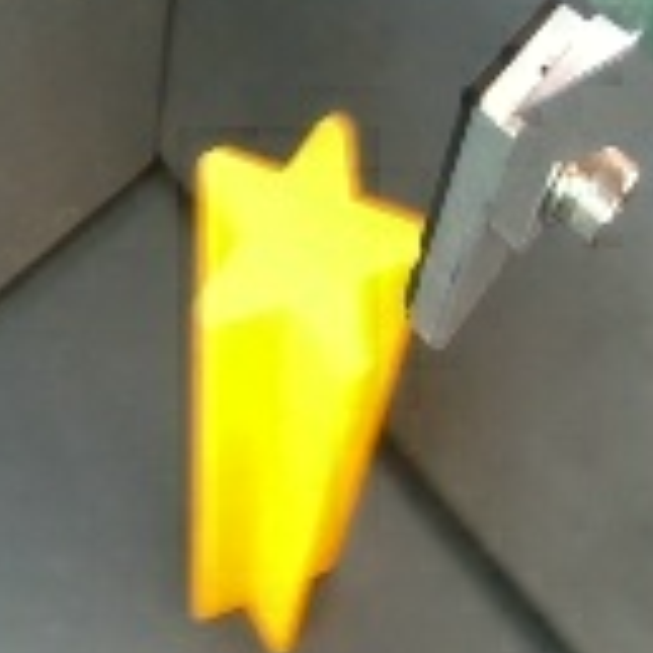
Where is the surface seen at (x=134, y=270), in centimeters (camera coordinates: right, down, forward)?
(-8.5, -1.8, 34.4)

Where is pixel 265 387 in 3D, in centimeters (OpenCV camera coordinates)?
(-1.5, 1.1, 18.8)

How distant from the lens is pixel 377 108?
0.32m

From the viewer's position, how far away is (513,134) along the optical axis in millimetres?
107

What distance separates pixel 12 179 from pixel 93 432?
89 mm

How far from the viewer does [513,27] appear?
0.30m

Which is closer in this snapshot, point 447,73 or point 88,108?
point 447,73

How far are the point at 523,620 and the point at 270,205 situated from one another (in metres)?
0.18

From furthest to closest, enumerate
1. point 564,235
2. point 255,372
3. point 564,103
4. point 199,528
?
point 564,235
point 199,528
point 255,372
point 564,103

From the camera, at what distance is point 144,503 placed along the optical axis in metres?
0.30

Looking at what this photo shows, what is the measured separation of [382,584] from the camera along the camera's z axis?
1.001 ft

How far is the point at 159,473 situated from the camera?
308 millimetres

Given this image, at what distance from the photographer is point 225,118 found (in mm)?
347

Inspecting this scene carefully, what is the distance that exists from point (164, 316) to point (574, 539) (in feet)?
0.56

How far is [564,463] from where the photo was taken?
0.29m

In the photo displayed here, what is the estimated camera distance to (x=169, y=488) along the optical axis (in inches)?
12.08

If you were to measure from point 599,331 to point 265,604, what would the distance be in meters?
0.13

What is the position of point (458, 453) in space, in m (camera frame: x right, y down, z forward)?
(0.047, 0.035, 0.308)

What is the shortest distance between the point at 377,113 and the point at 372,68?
0.56 inches

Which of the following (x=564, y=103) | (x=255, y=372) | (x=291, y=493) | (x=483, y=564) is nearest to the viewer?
(x=564, y=103)

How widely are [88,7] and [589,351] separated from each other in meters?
0.23

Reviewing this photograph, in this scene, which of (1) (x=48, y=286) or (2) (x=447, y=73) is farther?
(1) (x=48, y=286)

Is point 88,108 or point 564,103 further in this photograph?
point 88,108
